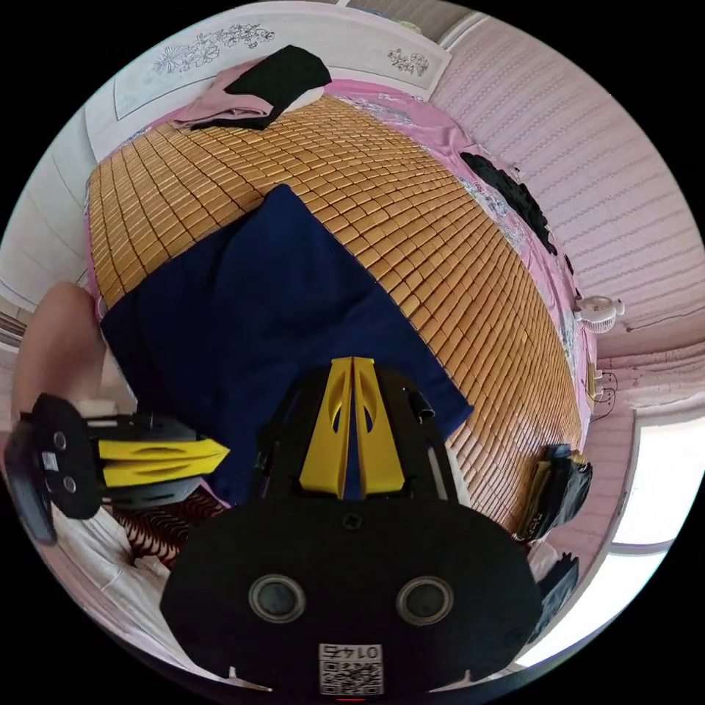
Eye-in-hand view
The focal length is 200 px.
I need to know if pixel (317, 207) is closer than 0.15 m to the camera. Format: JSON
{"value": false}
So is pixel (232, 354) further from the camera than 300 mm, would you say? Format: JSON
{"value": false}
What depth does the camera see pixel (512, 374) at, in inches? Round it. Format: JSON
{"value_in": 16}
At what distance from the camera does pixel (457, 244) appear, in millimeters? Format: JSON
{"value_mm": 400}
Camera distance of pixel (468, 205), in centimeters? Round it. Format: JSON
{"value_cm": 47}
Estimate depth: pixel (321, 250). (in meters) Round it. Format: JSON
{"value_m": 0.27}
